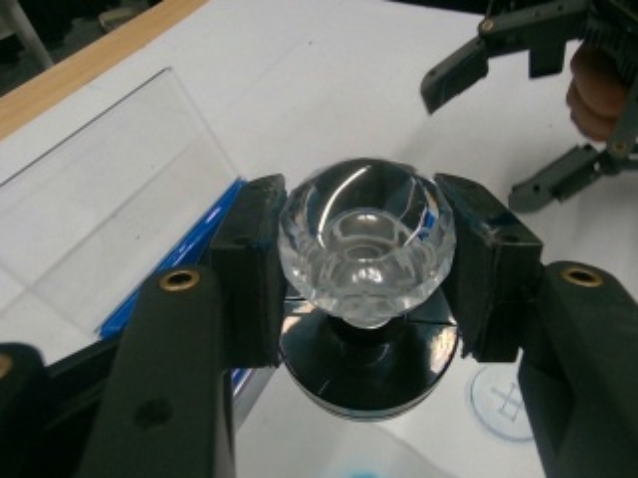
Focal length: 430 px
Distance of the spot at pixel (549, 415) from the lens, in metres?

The spot at pixel (549, 415) sits about 0.069 metres away.

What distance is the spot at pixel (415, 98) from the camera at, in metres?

It's roughly 0.381 metres from the lens.

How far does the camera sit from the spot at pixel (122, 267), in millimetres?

Somewhere near 281 millimetres.

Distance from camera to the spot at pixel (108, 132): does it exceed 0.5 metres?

no

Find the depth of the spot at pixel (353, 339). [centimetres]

10.6 centimetres.

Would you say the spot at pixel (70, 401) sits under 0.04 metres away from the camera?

no

